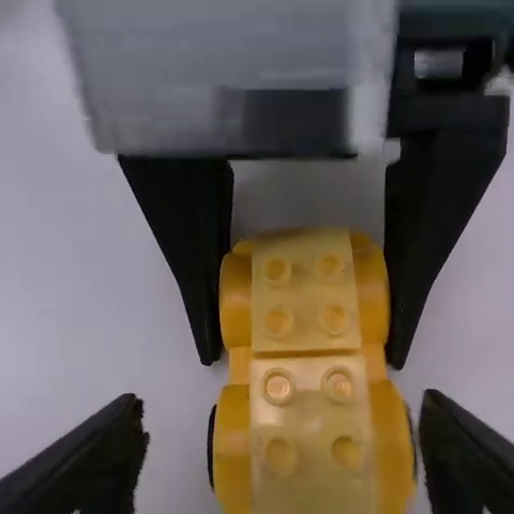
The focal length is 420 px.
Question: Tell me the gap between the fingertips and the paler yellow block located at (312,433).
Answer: 1.9 centimeters

